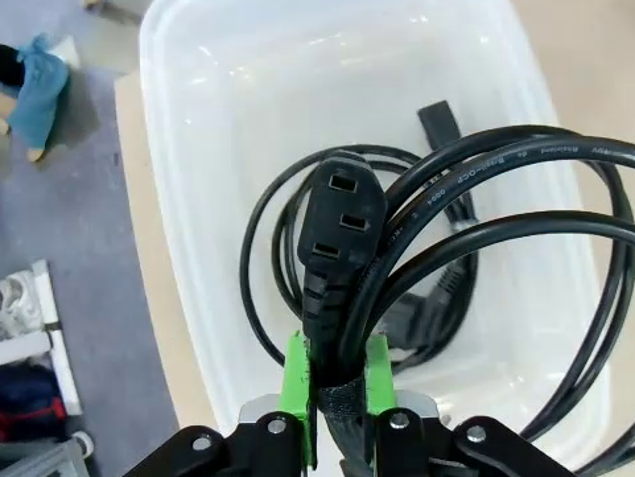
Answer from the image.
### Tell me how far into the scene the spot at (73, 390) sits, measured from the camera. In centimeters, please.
Approx. 132.9 cm

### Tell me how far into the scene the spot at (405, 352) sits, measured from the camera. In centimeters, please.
Approx. 30.9 cm

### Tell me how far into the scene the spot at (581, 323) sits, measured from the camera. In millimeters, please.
Approx. 222 mm

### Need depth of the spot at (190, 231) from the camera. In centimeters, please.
Approx. 25.3 cm

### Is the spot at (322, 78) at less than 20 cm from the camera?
No

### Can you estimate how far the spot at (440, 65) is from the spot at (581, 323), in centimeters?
Approx. 20.9 cm

